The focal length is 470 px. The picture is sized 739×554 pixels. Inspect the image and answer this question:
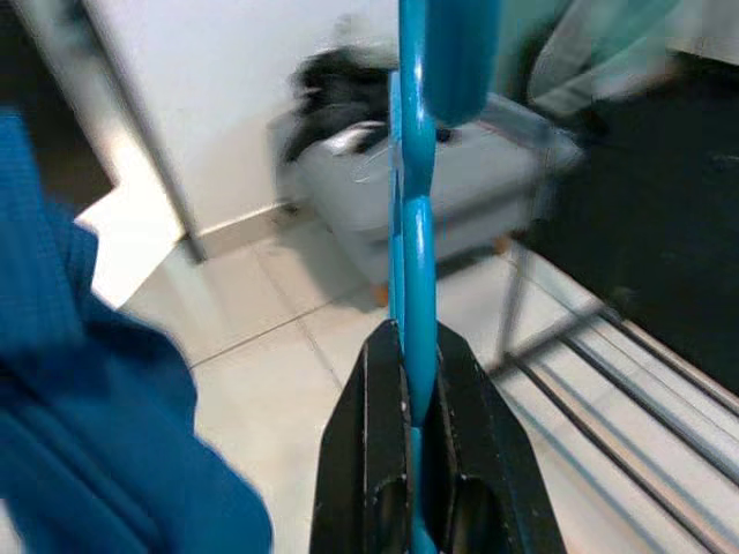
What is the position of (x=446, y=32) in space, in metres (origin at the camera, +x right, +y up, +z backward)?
(0.011, 0.032, -0.063)

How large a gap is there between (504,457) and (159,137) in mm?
1148

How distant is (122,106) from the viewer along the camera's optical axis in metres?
1.020

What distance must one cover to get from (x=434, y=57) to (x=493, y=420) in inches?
2.19

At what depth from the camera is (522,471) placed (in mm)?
68

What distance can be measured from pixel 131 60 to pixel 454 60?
1.096 metres

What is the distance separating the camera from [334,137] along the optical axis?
99.7 centimetres

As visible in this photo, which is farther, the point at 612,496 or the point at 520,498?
the point at 612,496

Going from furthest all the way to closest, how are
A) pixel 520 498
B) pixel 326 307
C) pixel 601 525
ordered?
pixel 326 307, pixel 601 525, pixel 520 498

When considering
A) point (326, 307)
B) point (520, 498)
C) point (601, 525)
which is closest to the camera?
point (520, 498)

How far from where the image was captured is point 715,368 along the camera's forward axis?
0.910 metres

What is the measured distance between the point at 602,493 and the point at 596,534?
6.6 centimetres

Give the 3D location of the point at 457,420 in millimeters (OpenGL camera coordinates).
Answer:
(14, -22, -71)

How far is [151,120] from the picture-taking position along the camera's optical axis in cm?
103.2

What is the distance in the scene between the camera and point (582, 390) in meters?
0.899

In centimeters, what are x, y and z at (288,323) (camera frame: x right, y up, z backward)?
(-18.5, -12.0, -110.4)

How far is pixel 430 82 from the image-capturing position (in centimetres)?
7.0

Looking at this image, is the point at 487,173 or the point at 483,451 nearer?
the point at 483,451

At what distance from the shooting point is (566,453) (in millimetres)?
828

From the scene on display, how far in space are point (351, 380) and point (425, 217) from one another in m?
0.032

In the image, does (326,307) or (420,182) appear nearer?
(420,182)

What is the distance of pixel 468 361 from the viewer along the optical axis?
0.083 metres

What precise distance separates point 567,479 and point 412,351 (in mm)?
865
